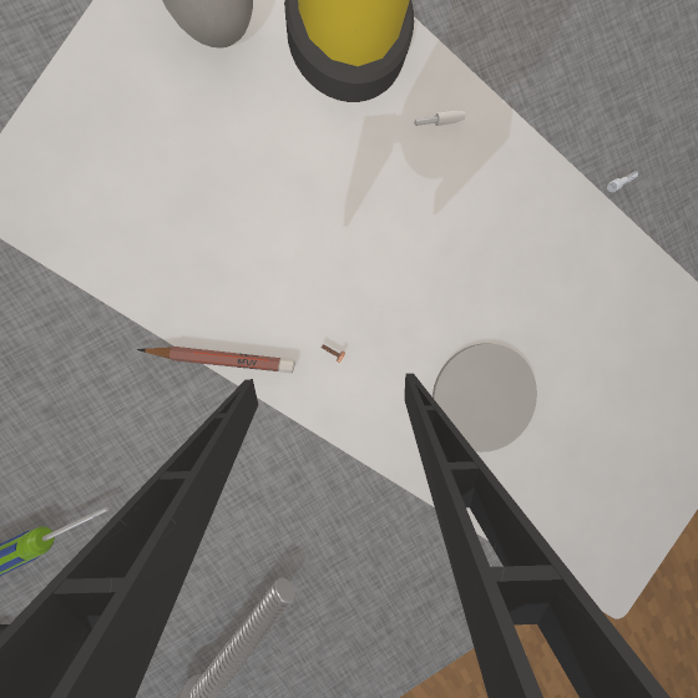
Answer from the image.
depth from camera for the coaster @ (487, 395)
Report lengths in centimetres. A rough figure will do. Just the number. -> 24
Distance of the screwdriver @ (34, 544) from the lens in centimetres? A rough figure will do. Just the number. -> 20
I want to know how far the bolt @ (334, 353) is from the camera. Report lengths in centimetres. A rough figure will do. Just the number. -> 22
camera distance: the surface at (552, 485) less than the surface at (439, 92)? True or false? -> False
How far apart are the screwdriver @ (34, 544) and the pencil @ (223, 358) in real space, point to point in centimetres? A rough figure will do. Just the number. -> 18
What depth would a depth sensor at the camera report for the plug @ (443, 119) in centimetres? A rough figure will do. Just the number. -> 22
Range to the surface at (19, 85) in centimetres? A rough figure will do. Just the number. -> 19
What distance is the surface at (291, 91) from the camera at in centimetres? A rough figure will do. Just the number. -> 21
